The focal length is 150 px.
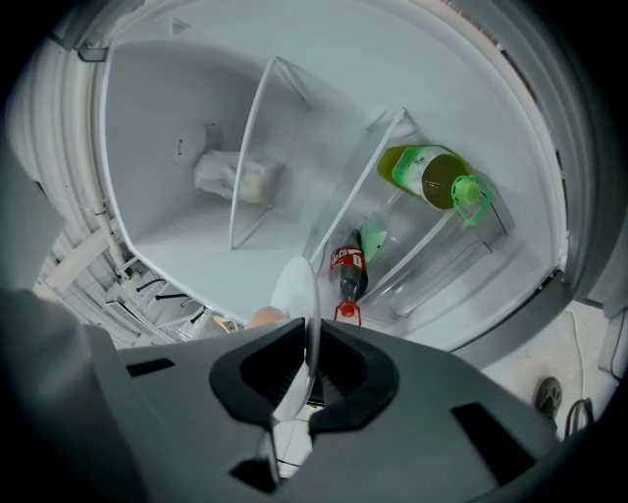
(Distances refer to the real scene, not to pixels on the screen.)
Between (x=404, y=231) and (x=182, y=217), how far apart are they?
2.447 feet

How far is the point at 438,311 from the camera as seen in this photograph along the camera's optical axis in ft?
0.908

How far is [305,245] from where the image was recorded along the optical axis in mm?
502

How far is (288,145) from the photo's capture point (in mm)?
433

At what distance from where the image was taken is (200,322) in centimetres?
85.4

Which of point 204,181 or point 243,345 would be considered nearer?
point 243,345

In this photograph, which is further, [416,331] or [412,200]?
[412,200]

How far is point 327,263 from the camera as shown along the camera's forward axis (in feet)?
1.568

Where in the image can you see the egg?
(262, 317)

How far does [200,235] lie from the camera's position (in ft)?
1.152

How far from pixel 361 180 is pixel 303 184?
337 millimetres

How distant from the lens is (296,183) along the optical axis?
0.508m

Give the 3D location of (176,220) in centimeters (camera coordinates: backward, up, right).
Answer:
(-33.9, 8.2, -39.9)

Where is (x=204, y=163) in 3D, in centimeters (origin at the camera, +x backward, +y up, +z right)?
(-30.1, 21.8, -27.9)

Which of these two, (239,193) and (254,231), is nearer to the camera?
(239,193)

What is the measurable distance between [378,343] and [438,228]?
0.265 m

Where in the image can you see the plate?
(295, 290)

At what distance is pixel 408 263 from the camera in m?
0.297

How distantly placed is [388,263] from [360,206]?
241 millimetres
